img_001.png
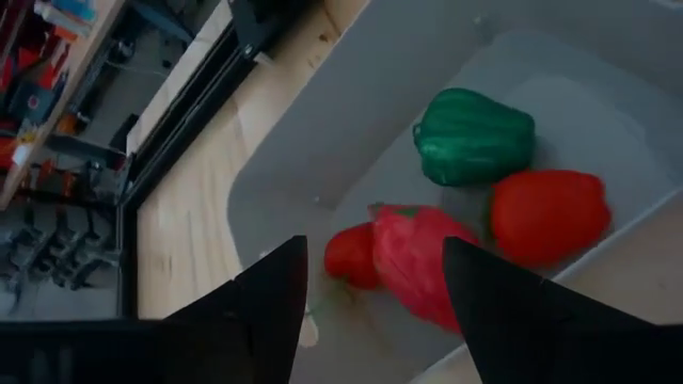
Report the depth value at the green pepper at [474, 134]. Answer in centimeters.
16.3cm
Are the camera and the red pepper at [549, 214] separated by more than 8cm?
yes
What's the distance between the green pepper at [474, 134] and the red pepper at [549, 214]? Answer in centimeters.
4.9cm
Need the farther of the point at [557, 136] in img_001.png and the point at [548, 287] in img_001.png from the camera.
the point at [557, 136] in img_001.png
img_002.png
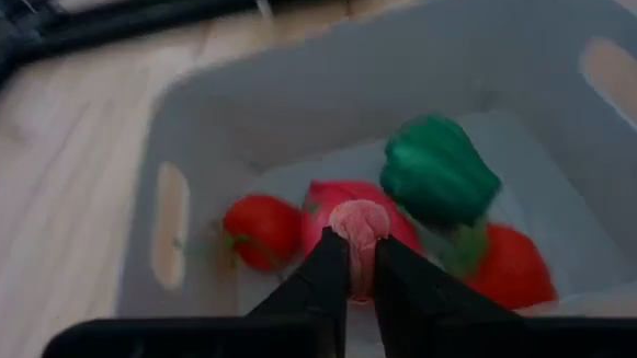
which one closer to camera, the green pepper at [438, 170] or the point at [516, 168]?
the green pepper at [438, 170]
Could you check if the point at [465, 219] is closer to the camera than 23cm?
yes
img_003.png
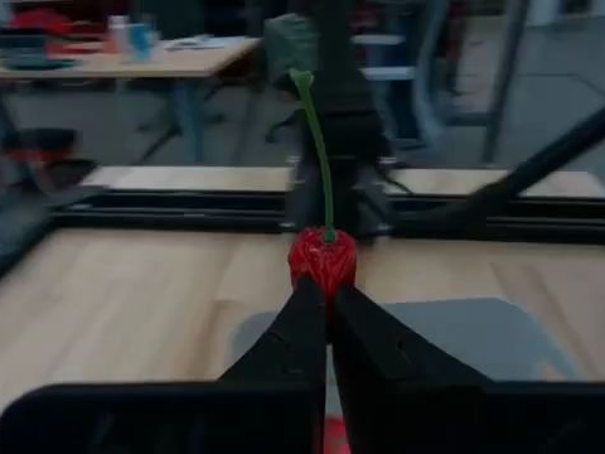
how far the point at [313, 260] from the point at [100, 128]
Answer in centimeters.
347.9cm
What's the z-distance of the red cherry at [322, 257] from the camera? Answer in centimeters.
11.0cm
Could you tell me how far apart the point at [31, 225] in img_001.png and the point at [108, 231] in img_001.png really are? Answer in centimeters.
48.5cm
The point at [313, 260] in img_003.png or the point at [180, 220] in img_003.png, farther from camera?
the point at [180, 220] in img_003.png
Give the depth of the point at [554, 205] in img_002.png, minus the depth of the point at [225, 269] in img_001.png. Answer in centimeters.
-15.4cm
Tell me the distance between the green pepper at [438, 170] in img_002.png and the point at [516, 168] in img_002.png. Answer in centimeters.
7.2cm
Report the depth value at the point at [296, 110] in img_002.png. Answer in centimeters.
20.6cm
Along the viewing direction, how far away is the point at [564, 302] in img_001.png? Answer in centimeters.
6.5cm
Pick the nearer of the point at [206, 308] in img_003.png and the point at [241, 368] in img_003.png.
the point at [241, 368] in img_003.png
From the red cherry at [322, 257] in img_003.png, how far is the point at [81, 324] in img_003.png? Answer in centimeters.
35.8cm
